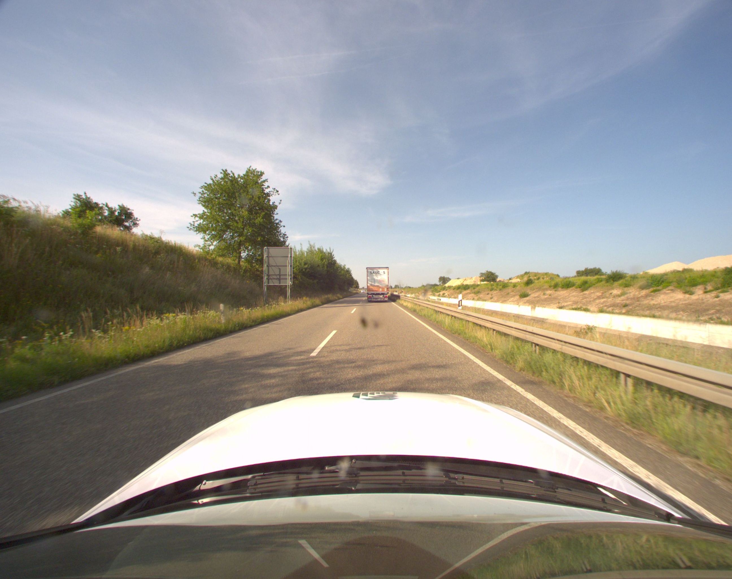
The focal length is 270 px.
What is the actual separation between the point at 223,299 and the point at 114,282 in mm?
5921

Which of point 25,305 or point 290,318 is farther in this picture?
point 290,318

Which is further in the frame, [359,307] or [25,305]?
[359,307]

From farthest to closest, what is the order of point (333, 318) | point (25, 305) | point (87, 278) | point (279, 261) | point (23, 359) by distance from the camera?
point (279, 261)
point (333, 318)
point (87, 278)
point (25, 305)
point (23, 359)

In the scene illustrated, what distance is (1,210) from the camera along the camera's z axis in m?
9.67

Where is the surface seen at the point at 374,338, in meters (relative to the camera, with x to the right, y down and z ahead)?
(0.12, 1.55, 8.55)

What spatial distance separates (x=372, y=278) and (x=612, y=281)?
54.3 m

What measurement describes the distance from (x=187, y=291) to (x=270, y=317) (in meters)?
4.57

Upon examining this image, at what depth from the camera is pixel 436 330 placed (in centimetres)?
999

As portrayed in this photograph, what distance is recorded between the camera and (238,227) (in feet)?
90.7

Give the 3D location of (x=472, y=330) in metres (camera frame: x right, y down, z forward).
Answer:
(3.11, 1.28, 8.41)

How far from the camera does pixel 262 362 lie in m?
5.91

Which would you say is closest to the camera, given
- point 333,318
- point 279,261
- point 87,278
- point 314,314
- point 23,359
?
point 23,359

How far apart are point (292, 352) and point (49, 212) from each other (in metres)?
15.5

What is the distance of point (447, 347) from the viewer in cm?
707

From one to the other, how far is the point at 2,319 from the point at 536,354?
12.5 metres

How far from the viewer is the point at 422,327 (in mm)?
10787

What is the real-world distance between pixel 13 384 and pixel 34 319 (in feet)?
15.8

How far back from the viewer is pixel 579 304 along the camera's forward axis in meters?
54.1

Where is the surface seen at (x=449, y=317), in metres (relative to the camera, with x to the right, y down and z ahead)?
(3.11, 1.16, 10.94)

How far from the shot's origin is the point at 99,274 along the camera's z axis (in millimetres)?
11387

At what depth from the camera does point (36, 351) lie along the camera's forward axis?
5324 mm

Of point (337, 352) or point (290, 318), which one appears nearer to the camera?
point (337, 352)
